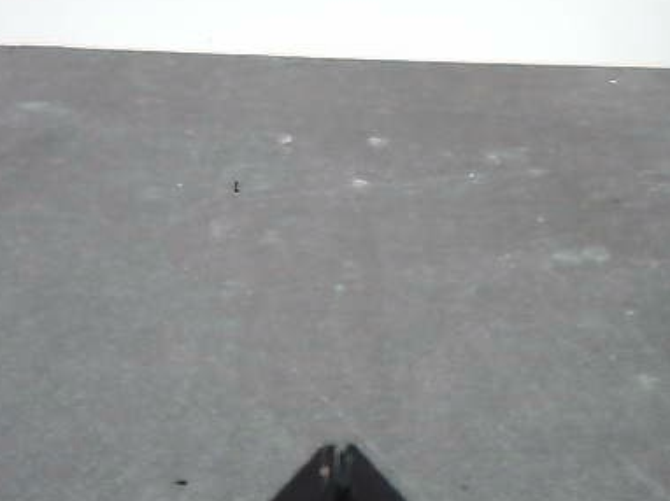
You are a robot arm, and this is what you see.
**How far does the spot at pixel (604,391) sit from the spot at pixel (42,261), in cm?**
26.7 cm

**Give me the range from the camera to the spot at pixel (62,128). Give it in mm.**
541 mm

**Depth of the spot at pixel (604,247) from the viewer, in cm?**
43.3 cm

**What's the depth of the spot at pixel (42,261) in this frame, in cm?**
39.1 cm

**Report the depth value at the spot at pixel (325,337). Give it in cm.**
34.9 cm

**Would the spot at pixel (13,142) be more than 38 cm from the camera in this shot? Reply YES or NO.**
YES

